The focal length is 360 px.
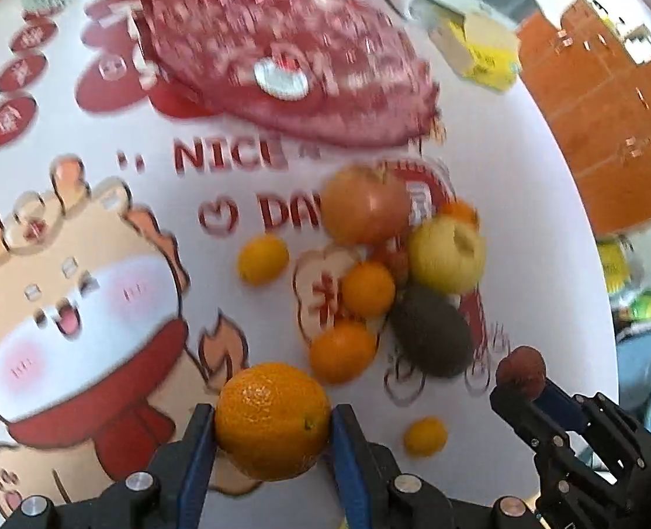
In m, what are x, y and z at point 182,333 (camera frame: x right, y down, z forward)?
(-0.093, 0.044, 0.219)

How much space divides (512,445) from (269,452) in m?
0.347

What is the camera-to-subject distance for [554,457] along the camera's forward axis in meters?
0.129

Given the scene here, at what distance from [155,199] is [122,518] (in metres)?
0.230

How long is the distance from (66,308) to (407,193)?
0.257 meters

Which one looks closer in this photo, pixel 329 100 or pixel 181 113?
pixel 181 113

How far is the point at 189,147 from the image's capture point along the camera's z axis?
26.3cm

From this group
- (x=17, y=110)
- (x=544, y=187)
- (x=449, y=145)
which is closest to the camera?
(x=17, y=110)

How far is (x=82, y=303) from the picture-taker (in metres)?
0.196

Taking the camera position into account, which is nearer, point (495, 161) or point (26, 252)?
point (26, 252)

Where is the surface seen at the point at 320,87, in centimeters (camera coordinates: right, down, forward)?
(0.1, -18.5, 34.4)

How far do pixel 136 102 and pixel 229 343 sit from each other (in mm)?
221

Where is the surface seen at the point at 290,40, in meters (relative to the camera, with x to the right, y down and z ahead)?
(-0.028, -0.256, 0.350)

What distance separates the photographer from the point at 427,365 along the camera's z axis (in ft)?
0.830

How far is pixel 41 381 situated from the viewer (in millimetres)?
168

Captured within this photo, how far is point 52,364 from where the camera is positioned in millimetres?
175

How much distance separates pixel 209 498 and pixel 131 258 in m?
0.173

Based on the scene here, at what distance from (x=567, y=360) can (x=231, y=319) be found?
0.451 metres

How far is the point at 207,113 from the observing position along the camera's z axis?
0.923 feet

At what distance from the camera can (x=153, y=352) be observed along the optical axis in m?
0.207

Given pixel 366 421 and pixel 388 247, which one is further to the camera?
pixel 388 247

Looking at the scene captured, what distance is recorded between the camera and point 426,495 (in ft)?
0.214

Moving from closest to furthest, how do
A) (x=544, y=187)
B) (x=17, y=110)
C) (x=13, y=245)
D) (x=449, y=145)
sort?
(x=13, y=245) < (x=17, y=110) < (x=449, y=145) < (x=544, y=187)
